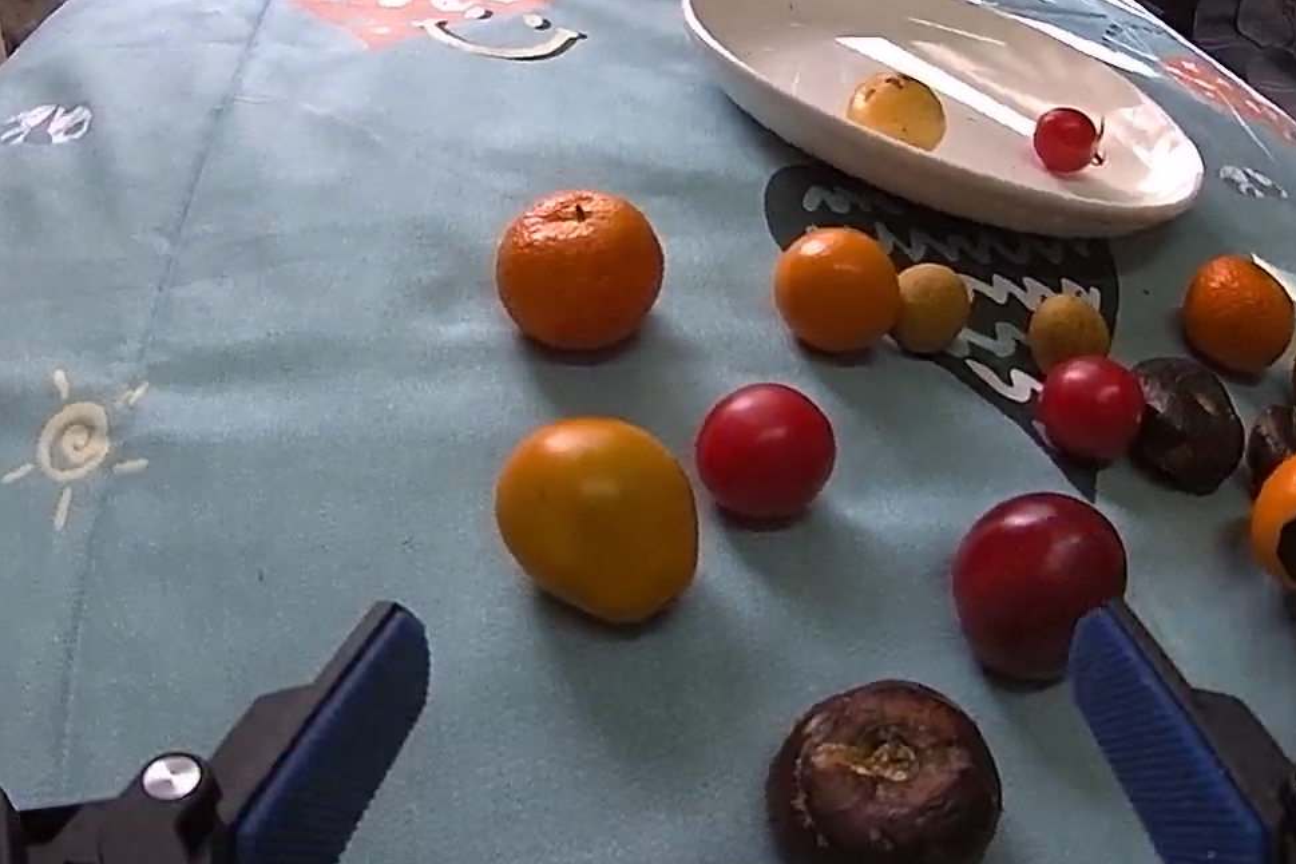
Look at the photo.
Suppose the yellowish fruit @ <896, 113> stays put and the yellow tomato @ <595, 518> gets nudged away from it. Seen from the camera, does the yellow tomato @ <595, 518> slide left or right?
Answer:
left
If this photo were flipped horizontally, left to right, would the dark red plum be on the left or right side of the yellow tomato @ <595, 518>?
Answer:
left
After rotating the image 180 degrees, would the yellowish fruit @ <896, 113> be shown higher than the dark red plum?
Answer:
no
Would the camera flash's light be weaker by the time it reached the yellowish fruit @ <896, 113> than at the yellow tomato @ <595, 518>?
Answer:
yes
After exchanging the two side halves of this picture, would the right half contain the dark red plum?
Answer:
no
